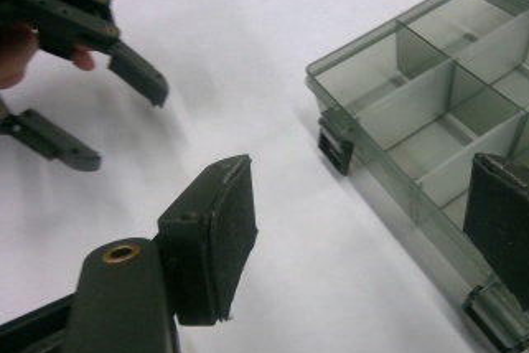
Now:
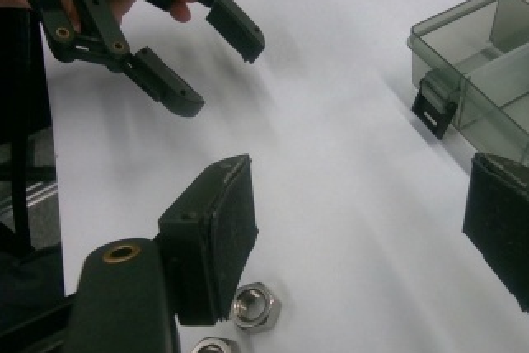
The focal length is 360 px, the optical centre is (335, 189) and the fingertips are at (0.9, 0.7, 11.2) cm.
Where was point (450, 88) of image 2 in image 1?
[343, 128]
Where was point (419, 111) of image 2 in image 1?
[325, 148]
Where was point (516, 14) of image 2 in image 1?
[414, 45]
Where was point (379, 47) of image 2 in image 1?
[294, 79]
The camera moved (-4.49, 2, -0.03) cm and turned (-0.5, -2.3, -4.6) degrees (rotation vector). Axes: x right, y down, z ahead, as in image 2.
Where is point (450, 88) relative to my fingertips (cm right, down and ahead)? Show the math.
Match in image 1: (343, 128)
Lens distortion: small
Corrected for the turn = (343, 128) rotated by (0.5, 2.3, 4.6) degrees = (363, 126)
Shift in x = 363 - 450 = -87 px
Pixels from centre = 363 - 335 = 28 px
Depth = (focal length * move right - pixels from centre * move ahead) / shift = (360 * (-4.49) - 28 * (-0.03)) / (-87) = (-1616.4 - (-0.84)) / (-87) = -1615.56 / (-87) = 18.6 cm
Right of the camera = (x - centre x) * depth / focal length = (450 - 335) * 18.6 / 360 = 5.9 cm
Down from the camera = (y - centre y) * depth / focal length = (88 - 189) * 18.6 / 360 = -5.2 cm
From the fingertips = (right, down, depth) - fingertips = (5.9, -5.2, 18.6) - (0.9, 0.7, 11.2) = (5.0, -5.9, 7.4) cm
Between the fingers? no
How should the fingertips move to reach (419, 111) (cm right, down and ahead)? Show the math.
Match in image 1: (325, 148)
Lens distortion: small
Corrected for the turn = (325, 148) rotated by (0.5, 2.3, 4.6) degrees = (343, 145)
Shift in x = 343 - 419 = -76 px
Pixels from centre = 343 - 335 = 8 px
Depth = (focal length * move right - pixels from centre * move ahead) / shift = (360 * (-4.49) - 8 * (-0.03)) / (-76) = (-1616.4 - (-0.24)) / (-76) = -1616.16 / (-76) = 21.3 cm
Right of the camera = (x - centre x) * depth / focal length = (419 - 335) * 21.3 / 360 = 5.0 cm
Down from the camera = (y - centre y) * depth / focal length = (111 - 189) * 21.3 / 360 = -4.6 cm
From the fingertips = (right, down, depth) - fingertips = (5.0, -4.6, 21.3) - (0.9, 0.7, 11.2) = (4.1, -5.3, 10.1) cm
Between the fingers? no
